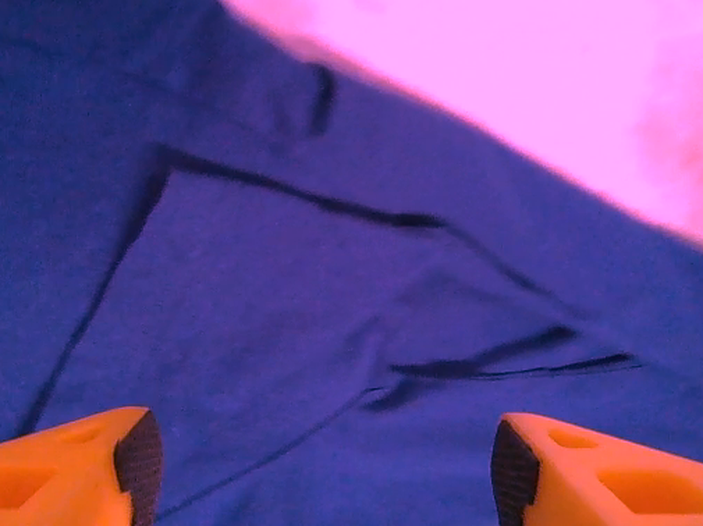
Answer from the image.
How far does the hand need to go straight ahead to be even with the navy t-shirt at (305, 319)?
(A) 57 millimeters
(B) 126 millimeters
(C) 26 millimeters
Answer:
(B) 126 millimeters
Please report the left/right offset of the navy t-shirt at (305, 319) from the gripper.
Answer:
9 millimeters left
